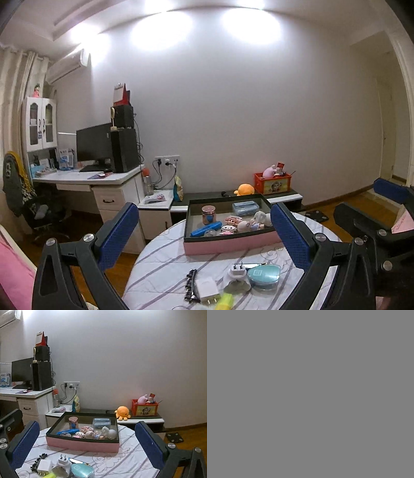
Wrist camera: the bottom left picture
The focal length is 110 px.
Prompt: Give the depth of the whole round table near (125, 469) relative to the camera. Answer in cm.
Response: 29.1cm

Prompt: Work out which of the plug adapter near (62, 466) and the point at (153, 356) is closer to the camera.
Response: The plug adapter near (62, 466)

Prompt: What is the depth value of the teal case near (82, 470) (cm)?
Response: 25.9cm

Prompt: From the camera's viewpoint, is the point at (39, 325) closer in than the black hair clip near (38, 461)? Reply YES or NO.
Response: NO

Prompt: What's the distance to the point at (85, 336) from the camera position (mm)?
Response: 1380mm

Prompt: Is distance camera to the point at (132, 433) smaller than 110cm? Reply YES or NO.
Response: YES

